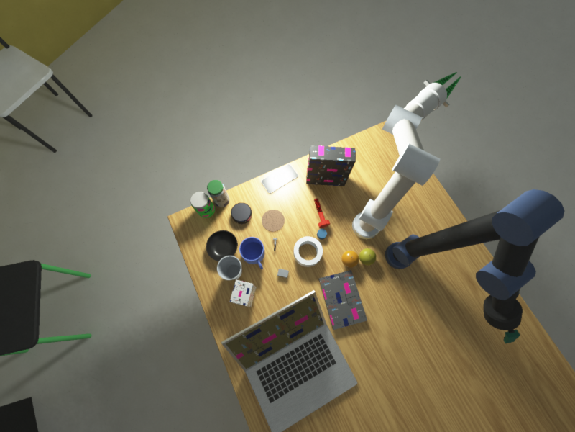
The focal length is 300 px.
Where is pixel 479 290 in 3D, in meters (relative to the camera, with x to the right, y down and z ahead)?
(0.742, 0.288, 1.162)

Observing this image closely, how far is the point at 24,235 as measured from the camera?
82.07 inches

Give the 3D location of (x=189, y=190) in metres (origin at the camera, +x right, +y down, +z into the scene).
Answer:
(-0.720, -0.187, 2.203)

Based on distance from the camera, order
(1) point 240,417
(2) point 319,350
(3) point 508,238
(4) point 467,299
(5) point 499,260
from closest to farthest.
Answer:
1. (3) point 508,238
2. (5) point 499,260
3. (2) point 319,350
4. (4) point 467,299
5. (1) point 240,417

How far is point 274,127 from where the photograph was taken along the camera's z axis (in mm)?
2382

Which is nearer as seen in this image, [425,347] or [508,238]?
[508,238]

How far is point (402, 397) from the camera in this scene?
1045mm

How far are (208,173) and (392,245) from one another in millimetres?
1529

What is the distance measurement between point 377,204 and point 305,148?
4.629 feet

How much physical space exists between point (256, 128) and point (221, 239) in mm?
1403

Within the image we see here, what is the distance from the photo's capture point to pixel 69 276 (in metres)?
1.998

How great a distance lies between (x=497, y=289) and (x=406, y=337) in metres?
0.514

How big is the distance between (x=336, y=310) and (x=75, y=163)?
225.5 cm

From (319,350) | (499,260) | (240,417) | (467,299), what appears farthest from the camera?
(240,417)

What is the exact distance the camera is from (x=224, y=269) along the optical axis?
1.147m

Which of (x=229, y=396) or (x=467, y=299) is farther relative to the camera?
(x=229, y=396)

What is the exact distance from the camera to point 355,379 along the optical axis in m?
1.050

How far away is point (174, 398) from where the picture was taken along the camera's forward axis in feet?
5.836

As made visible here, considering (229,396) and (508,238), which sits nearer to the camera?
(508,238)

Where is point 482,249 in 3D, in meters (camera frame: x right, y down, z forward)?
(0.790, 0.135, 1.214)

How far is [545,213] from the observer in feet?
1.830

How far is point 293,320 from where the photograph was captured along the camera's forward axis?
1014mm

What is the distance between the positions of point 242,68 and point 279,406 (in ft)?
8.147
